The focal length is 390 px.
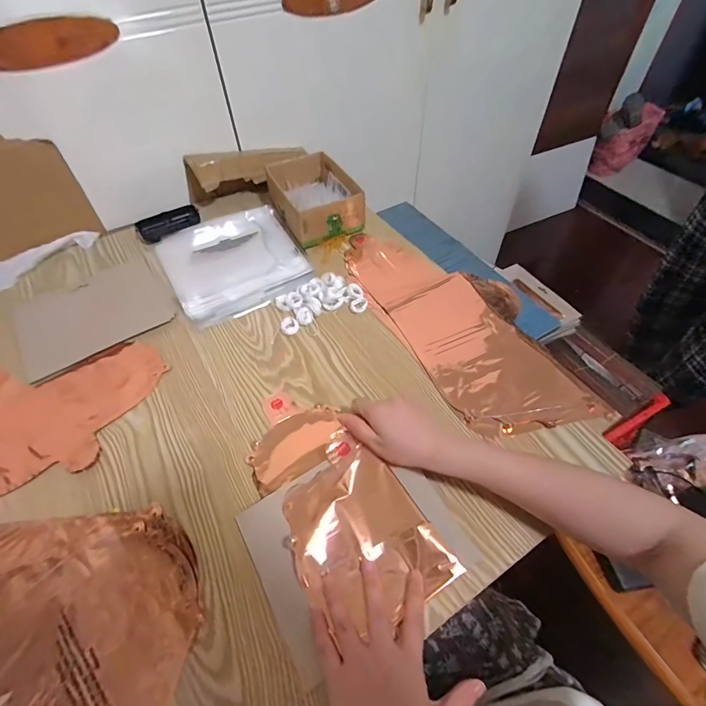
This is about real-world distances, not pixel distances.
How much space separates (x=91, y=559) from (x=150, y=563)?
6.4 cm

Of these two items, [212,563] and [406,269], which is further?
[406,269]

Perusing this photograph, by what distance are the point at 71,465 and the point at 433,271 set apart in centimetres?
55.2

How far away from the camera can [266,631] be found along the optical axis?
0.352 meters

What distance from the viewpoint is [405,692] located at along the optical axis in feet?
1.018

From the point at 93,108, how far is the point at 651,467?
1.226 m

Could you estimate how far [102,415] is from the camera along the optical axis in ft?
1.597

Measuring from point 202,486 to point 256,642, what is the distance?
163mm

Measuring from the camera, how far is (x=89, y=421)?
1.580 ft

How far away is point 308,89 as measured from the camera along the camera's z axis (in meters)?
1.040

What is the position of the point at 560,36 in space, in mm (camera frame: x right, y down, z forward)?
(563, -858, 1054)

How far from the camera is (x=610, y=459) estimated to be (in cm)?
43.7

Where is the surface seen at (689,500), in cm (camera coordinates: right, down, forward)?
(60.0, 26.3, 69.3)

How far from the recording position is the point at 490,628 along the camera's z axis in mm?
453

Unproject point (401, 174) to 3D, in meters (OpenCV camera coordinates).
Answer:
(0.137, -0.503, 1.097)

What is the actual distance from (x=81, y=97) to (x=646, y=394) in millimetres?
1169

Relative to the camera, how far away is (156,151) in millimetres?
780

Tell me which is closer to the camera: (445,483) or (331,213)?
(445,483)

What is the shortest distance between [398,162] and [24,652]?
116.1 centimetres

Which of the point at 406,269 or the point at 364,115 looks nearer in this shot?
the point at 406,269

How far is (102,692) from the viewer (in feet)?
1.075

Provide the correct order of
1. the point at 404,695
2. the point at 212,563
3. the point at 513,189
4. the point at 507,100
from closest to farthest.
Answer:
the point at 404,695, the point at 212,563, the point at 507,100, the point at 513,189

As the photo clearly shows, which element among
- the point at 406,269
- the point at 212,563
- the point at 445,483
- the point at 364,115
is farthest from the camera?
the point at 364,115
